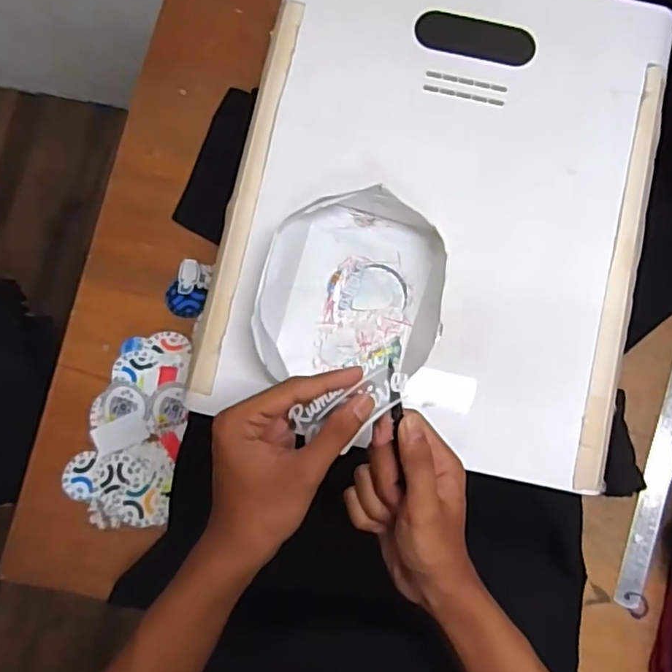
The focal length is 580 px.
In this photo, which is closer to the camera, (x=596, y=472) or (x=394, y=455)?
(x=394, y=455)

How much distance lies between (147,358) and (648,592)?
25.73 inches

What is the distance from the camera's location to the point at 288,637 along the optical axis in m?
0.411

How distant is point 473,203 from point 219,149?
0.360m

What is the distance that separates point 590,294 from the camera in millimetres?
541

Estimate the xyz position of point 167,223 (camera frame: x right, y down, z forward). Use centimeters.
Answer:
(-20.7, -14.1, 74.0)

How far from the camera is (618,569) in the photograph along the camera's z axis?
26.12 inches

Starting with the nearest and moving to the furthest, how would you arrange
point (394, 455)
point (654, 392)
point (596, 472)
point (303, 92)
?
point (394, 455), point (596, 472), point (303, 92), point (654, 392)

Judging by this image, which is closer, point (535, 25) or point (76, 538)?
point (535, 25)

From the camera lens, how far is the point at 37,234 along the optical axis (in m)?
1.595

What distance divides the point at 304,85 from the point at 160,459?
1.466ft

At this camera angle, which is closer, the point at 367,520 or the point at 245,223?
the point at 367,520

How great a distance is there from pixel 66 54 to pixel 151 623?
68.41 inches

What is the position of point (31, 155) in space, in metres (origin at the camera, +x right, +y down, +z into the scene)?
(-0.809, -0.483, 1.622)

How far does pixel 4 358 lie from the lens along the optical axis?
987 millimetres

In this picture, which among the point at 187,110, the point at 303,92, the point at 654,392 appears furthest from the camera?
the point at 187,110

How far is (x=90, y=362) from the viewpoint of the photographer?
0.731 meters

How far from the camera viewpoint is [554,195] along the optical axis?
55.1 cm

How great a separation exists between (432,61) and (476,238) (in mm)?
188

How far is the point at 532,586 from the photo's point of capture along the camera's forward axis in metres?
0.634

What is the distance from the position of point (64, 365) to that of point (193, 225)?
0.228 m

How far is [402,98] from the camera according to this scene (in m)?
0.575

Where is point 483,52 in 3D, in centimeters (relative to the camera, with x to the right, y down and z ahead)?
(15.1, -28.8, 57.6)
